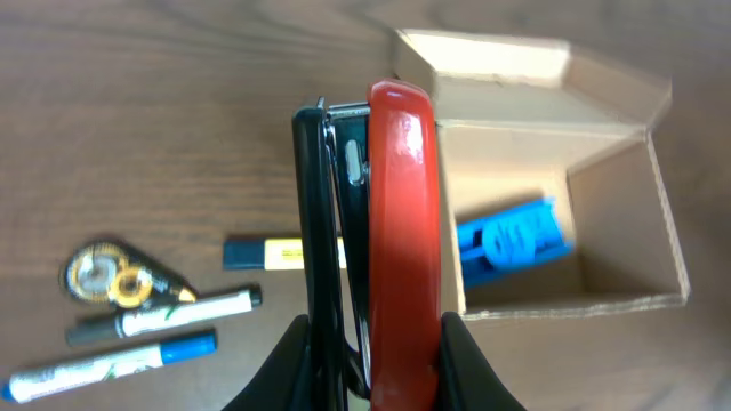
The gold-geared tape dispenser at [110, 274] is roughly 0.048 metres across.
